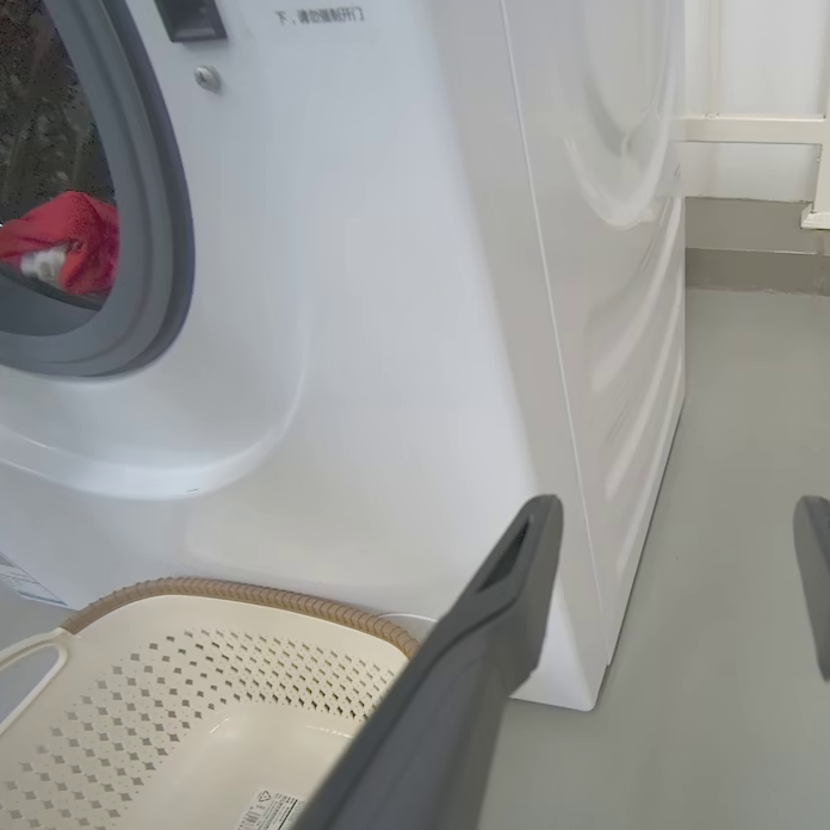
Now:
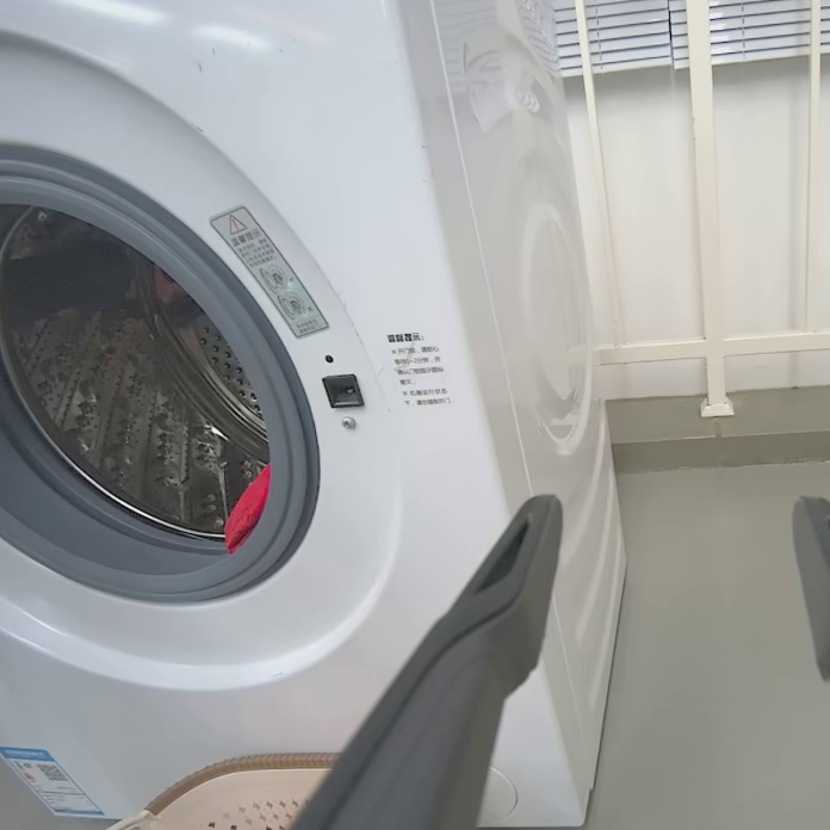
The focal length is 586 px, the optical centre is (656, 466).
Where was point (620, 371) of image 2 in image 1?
[707, 153]
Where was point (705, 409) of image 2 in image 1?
[807, 218]
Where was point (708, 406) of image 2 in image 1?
[813, 214]
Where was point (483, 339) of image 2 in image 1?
out of view
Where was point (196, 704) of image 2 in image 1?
[109, 509]
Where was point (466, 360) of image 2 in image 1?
out of view
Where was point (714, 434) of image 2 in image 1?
[815, 251]
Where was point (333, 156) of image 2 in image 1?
out of view
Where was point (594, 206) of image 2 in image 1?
out of view
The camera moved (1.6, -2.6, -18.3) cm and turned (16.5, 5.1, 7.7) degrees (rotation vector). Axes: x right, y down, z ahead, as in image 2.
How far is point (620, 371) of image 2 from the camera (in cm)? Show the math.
Same point in image 1: (707, 153)
Lens distortion: small
With the camera's turn undone = (707, 153) rotated by (-16.5, -5.1, -7.7) degrees = (625, 345)
Disparity in y = 345 - 371 = -26 px
Pixels from centre = 345 - 466 = -121 px
Depth = (focal length · move down - pixels from centre · move ahead) / disparity = (586 · (-2.6) - (-121) · (-18.3)) / (-26) = (-1523.6 - 2214.3) / (-26) = -3737.9 / (-26) = 143.8 cm
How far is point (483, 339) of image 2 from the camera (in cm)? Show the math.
Same point in image 1: out of view, so can't triangulate
Depth ≈ 37.4 cm
